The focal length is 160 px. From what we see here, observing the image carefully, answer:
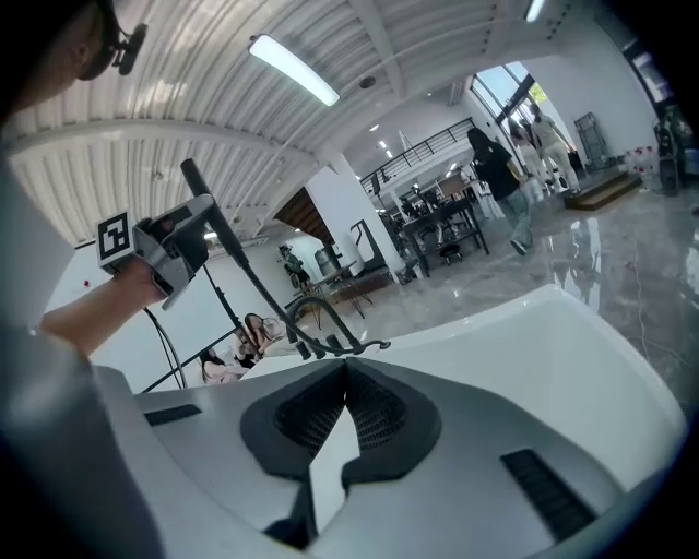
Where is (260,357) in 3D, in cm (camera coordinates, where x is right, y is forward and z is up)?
(-64.8, 108.9, -61.7)

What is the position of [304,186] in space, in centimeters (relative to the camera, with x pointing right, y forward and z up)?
(-98.9, 350.9, 206.9)

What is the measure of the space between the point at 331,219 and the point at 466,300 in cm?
292.7

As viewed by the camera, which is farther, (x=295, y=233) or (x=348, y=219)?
(x=295, y=233)

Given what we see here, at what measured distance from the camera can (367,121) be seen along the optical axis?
2168mm

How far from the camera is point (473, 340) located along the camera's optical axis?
39.9cm

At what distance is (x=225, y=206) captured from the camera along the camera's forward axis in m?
2.738

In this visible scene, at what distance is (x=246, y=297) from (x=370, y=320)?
3.537m

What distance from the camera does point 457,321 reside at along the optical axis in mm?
467

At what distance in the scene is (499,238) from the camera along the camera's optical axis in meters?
2.094

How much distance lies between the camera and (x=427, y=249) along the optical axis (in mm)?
2626

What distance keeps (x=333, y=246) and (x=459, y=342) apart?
4.197 m

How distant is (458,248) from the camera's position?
2277 millimetres

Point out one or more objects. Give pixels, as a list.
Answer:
- black faucet (310, 316)

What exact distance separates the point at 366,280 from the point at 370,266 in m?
0.412

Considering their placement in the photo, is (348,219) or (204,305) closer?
(204,305)

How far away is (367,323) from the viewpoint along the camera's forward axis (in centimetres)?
214.2

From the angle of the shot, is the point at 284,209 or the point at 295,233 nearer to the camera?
the point at 284,209
